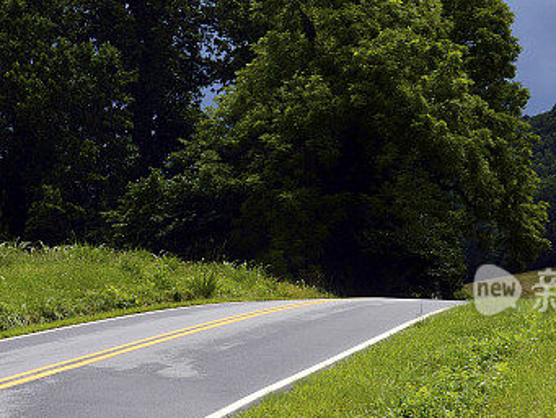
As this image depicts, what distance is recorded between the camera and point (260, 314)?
15710mm

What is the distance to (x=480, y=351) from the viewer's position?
9.60 metres

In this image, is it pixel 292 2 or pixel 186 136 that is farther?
pixel 186 136

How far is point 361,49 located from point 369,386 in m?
23.3

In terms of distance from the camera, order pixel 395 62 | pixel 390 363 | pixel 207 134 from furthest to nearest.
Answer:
pixel 207 134
pixel 395 62
pixel 390 363

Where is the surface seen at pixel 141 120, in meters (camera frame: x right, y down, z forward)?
(-8.78, -5.59, 44.28)

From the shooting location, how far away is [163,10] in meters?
43.0

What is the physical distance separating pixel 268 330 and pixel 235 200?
71.6 ft

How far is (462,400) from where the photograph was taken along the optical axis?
23.3ft

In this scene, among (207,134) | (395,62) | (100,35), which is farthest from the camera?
(100,35)

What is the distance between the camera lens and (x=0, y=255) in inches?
709

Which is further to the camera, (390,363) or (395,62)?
(395,62)

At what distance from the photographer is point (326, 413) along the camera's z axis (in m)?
7.15

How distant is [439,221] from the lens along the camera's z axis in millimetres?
31359

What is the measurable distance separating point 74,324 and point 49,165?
27655 mm

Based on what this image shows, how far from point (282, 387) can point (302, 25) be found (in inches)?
1079

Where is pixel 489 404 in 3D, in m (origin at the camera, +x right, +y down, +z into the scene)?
(2.08, 1.95, 7.09)

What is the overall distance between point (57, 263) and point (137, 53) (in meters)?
26.8

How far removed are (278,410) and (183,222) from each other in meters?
26.9

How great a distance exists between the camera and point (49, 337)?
12.2 meters

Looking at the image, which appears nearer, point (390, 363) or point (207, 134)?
point (390, 363)

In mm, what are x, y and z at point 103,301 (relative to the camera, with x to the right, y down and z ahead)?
(-4455, 2338, 17193)

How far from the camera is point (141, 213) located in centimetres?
3440
